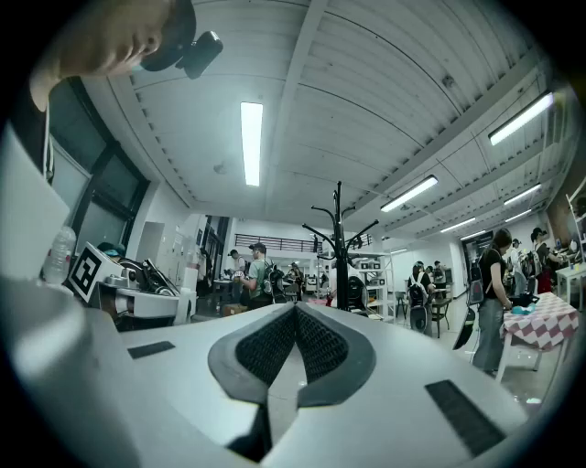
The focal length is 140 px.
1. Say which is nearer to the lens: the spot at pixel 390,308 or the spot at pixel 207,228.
the spot at pixel 390,308
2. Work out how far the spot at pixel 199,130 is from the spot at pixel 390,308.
18.2 feet
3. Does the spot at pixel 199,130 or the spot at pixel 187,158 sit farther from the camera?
the spot at pixel 187,158
